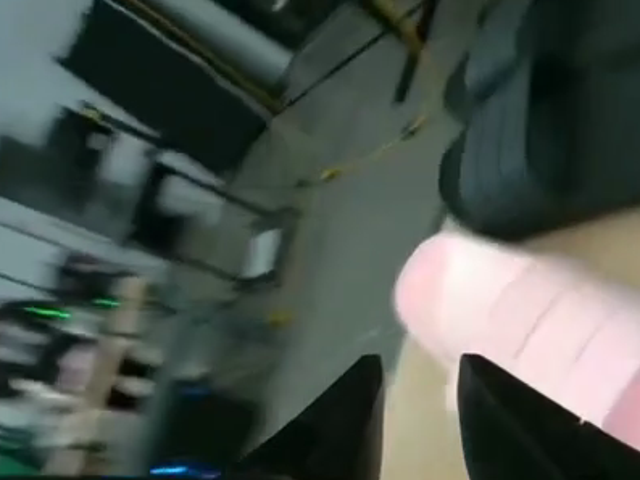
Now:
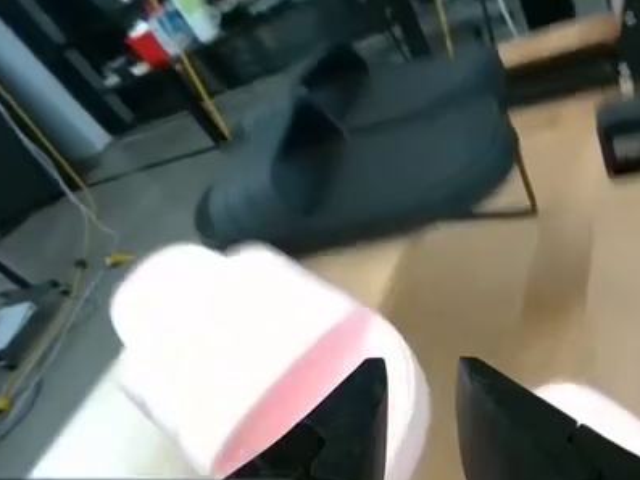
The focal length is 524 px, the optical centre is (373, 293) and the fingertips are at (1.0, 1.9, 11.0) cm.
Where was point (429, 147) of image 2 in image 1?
out of view
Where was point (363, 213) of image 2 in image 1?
out of view
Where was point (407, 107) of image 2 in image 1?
out of view
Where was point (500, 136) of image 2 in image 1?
out of view
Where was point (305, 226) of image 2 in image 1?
[571, 201]
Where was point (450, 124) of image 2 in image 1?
out of view
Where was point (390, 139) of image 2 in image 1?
out of view
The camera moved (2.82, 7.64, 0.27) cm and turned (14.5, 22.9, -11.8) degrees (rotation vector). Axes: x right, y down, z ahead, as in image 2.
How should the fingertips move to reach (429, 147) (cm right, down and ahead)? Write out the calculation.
In image 1: out of view, so can't triangulate
Depth ≈ 29.7 cm
Right of the camera = (x - centre x) * depth / focal length = (429 - 373) * 29.7 / 524 = 3.2 cm
Down from the camera = (y - centre y) * depth / focal length = (147 - 293) * 29.7 / 524 = -8.3 cm
Offset = (right, down, depth) - fingertips = (3.2, -8.3, 29.7) - (1.0, 1.9, 11.0) = (2.2, -10.2, 18.7) cm
Would the fingertips close on that exact spot? no
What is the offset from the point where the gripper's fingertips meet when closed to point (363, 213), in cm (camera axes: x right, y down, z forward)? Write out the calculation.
In image 1: out of view, so can't triangulate
Depth ≈ 29.0 cm
Right of the camera = (x - centre x) * depth / focal length = (363 - 373) * 29.0 / 524 = -0.6 cm
Down from the camera = (y - centre y) * depth / focal length = (213 - 293) * 29.0 / 524 = -4.4 cm
Offset = (right, down, depth) - fingertips = (-0.6, -4.4, 29.0) - (1.0, 1.9, 11.0) = (-1.6, -6.3, 18.0) cm
Would the fingertips close on that exact spot? no
